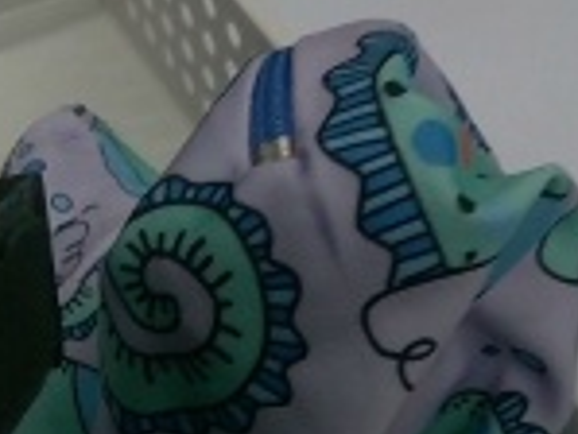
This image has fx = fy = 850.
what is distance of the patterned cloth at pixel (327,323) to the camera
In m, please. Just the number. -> 0.103
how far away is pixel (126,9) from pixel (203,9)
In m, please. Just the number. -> 0.078
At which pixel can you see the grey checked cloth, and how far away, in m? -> Not in view
